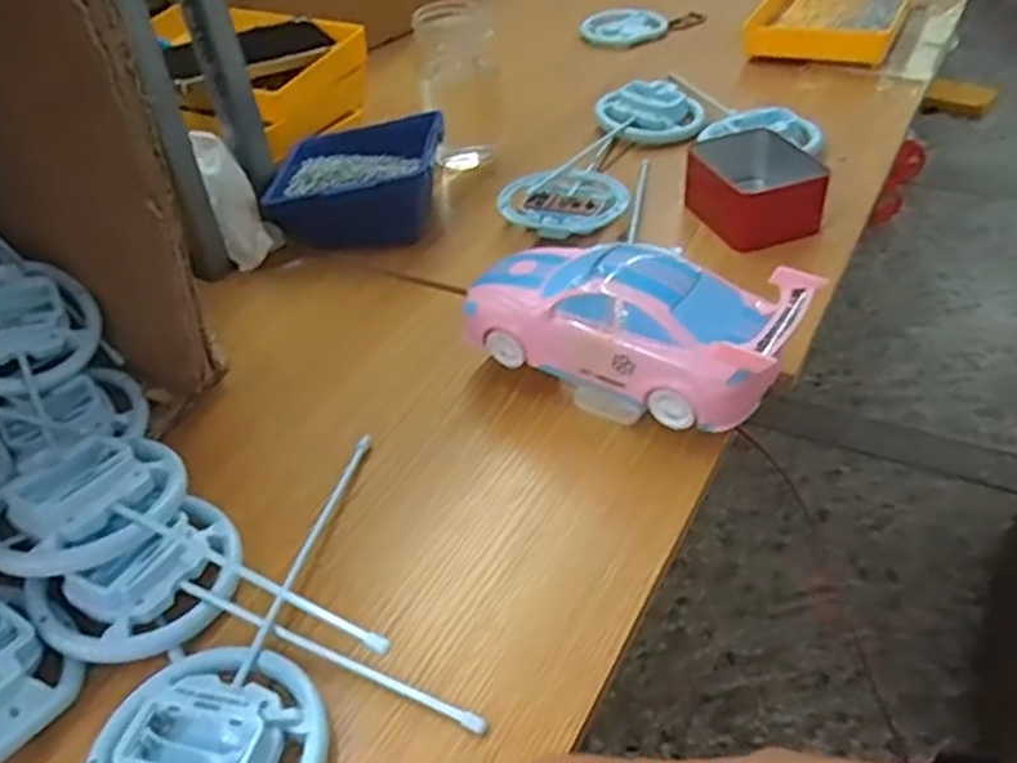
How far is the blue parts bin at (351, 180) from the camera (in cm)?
68.0
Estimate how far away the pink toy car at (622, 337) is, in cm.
48.5
